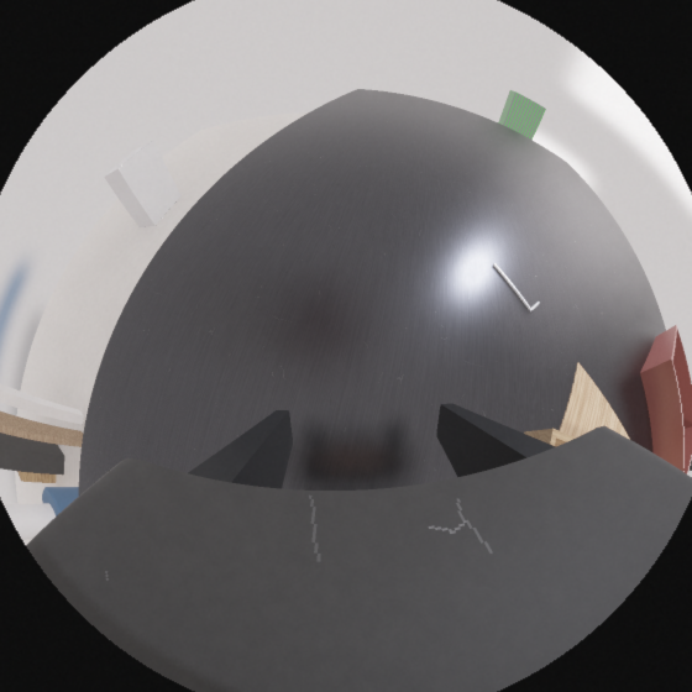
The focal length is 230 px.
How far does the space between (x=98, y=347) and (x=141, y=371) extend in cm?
182.3

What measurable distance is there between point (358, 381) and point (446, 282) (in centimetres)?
11.7

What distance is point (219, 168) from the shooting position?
5.719 feet

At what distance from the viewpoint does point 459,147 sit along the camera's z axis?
32.6 cm

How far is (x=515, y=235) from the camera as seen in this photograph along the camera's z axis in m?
0.223

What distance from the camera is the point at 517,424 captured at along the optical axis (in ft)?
0.473

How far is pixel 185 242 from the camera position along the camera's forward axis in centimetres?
20.9

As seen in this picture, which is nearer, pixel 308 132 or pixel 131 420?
pixel 131 420

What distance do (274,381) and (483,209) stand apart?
0.320 meters

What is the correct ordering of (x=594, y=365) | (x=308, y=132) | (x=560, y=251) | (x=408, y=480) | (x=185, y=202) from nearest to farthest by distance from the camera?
(x=408, y=480) → (x=594, y=365) → (x=560, y=251) → (x=308, y=132) → (x=185, y=202)

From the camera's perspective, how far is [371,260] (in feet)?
0.639

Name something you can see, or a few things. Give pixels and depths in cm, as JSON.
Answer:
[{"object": "hex key", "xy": [515, 289], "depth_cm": 18.6}]

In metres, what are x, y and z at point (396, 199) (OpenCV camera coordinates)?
(0.058, -0.169, 0.231)

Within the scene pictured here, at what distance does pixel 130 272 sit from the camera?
4.080ft

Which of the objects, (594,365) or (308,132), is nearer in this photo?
(594,365)

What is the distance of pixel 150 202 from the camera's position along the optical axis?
125.3 cm

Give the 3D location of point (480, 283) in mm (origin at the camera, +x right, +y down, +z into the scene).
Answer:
(125, -58, 190)

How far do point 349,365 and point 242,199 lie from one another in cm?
24.6
